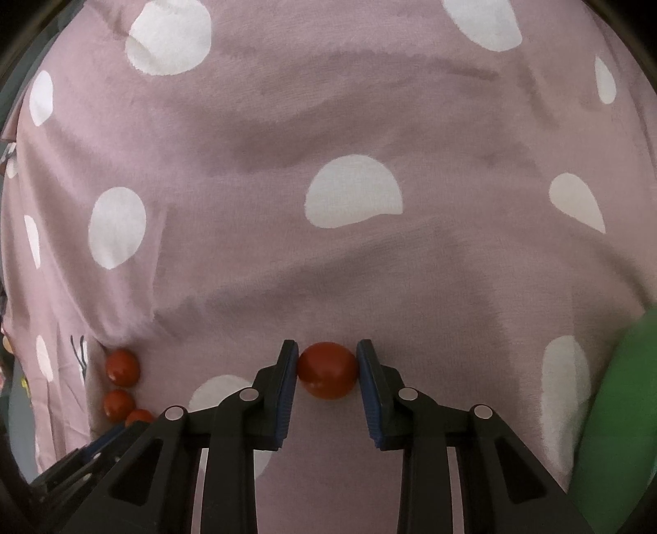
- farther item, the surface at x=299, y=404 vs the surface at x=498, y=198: surface at x=498, y=198
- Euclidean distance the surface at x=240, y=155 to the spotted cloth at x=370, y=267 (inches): 4.6
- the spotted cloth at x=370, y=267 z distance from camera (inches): 5.2
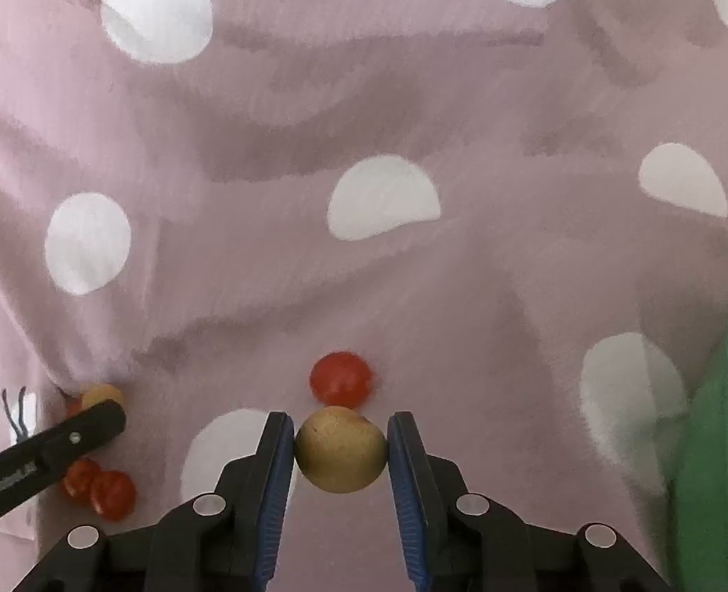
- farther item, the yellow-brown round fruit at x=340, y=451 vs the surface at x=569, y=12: surface at x=569, y=12
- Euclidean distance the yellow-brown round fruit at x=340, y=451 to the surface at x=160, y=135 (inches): 8.6
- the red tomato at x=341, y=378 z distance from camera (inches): 7.5
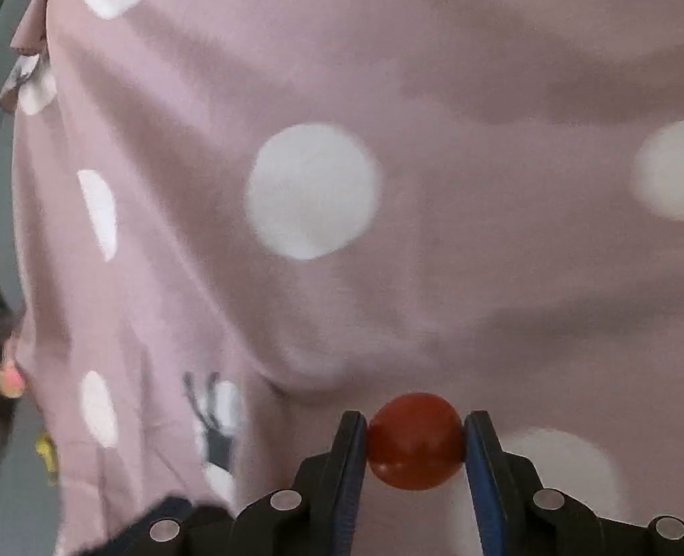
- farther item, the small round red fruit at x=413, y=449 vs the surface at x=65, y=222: surface at x=65, y=222
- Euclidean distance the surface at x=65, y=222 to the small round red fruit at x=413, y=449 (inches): 13.8
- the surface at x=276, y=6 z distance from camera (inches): 6.6
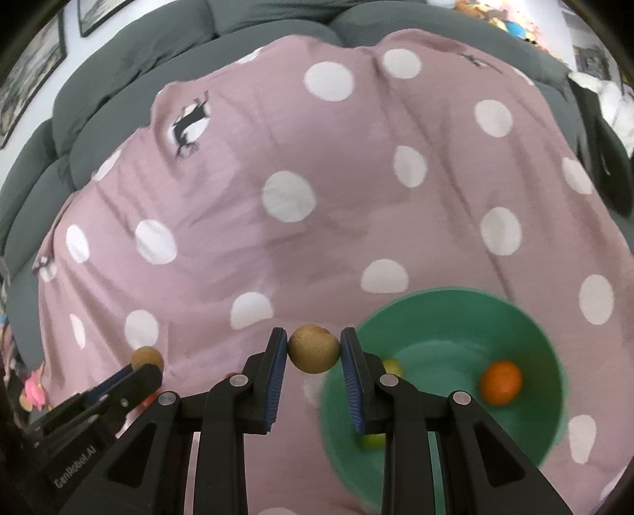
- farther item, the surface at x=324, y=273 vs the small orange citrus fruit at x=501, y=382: surface at x=324, y=273
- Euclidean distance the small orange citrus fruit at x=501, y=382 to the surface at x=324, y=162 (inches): 12.7
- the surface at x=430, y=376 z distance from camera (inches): 8.7
